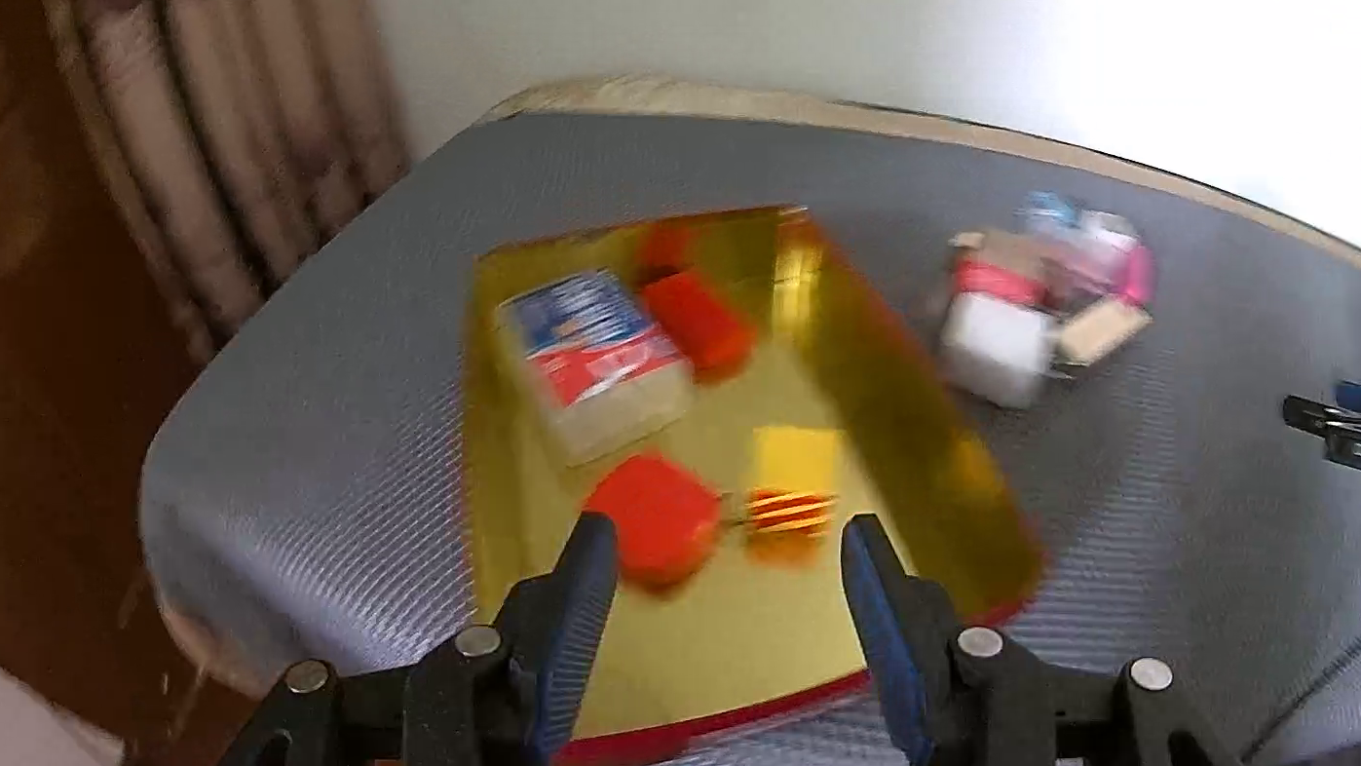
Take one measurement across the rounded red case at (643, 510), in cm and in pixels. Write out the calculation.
Actual size: about 5.0 cm
Edges: (608, 474), (701, 568)
Size in pixels = sqrt((701 - 608)^2 + (568 - 474)^2) = 132 px
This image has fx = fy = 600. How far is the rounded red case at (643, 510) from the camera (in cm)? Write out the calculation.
Depth = focal length * actual size / size in pixels = 600 * 5.0 / 132 = 22.7 cm
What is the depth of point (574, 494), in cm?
23.8
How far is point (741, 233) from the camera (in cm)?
31.7
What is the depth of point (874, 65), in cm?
53.9
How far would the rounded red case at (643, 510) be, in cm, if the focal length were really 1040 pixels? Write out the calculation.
Depth = focal length * actual size / size in pixels = 1040 * 5.0 / 132 = 39.4 cm
